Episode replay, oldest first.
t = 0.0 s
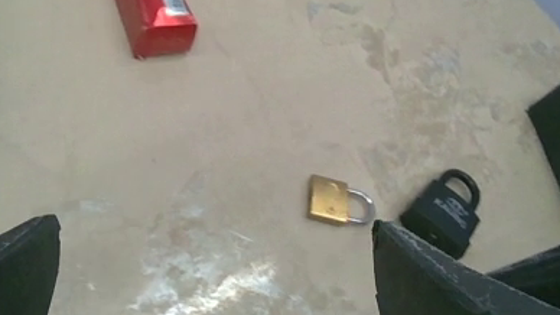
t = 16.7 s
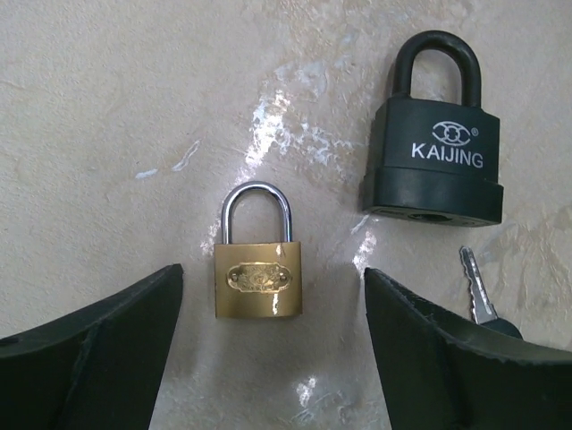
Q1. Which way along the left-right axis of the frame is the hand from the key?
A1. Left.

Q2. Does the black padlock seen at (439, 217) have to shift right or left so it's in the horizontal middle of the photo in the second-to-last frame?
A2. Left.

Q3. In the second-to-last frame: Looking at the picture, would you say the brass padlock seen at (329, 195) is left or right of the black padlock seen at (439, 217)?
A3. Left.

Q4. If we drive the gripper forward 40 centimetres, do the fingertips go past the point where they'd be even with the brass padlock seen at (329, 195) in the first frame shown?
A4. Yes.

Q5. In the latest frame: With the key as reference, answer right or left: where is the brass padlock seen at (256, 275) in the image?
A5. Left.

